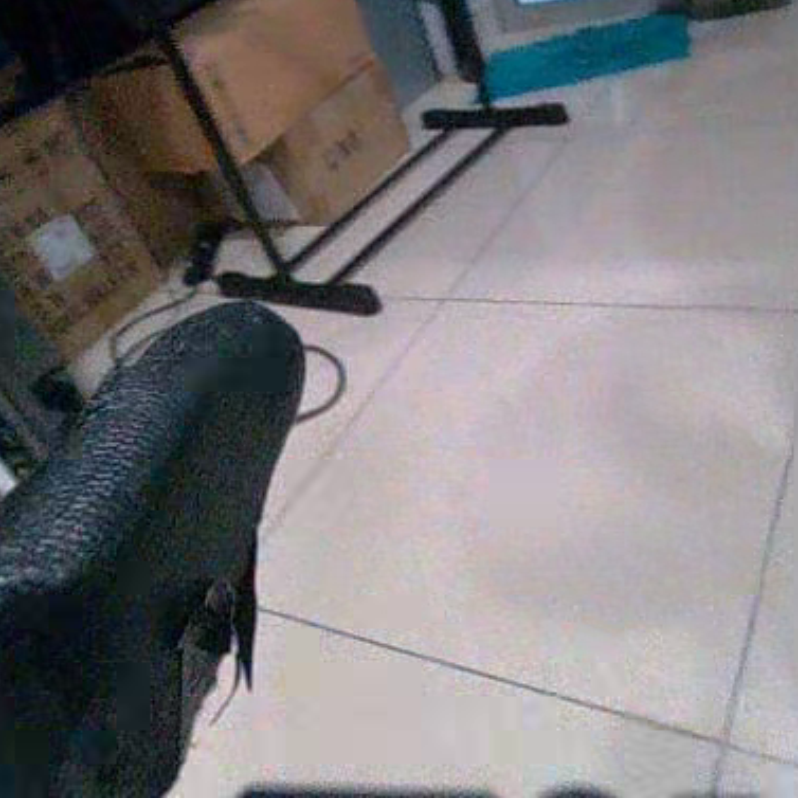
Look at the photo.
Prompt: Is the white label at (58, 242)'s width under 3.6 cm? Return a boolean.
Response: false

